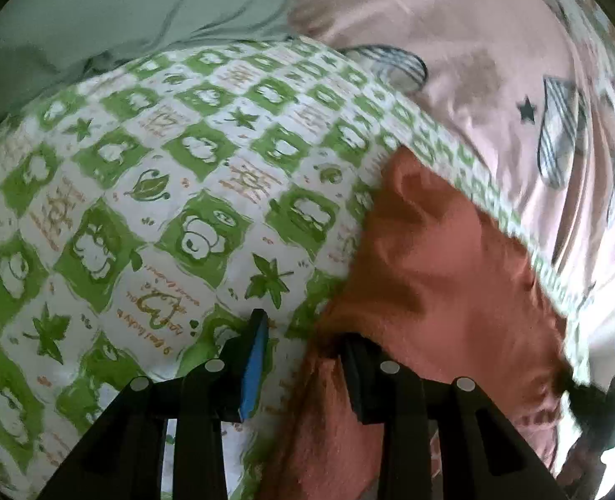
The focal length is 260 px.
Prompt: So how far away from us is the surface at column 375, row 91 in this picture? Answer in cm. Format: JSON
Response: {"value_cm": 28.6}

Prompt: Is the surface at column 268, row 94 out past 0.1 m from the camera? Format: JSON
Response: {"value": true}

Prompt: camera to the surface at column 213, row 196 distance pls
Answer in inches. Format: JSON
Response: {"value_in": 5.4}

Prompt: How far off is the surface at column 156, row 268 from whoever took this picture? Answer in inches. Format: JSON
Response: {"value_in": 4.1}

